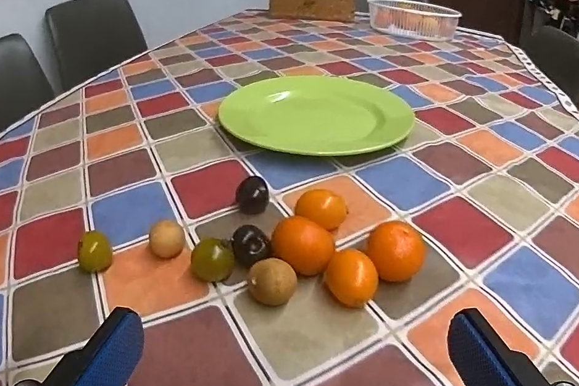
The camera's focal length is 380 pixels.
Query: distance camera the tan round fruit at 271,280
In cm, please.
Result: Close to 21.4 cm.
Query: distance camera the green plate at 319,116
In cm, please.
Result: Close to 43.8 cm.
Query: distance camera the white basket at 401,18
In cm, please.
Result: Close to 87.2 cm.
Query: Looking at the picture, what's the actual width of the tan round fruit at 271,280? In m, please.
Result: It measures about 0.028 m.
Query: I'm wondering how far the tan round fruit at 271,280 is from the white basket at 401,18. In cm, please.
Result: My estimate is 87.5 cm.
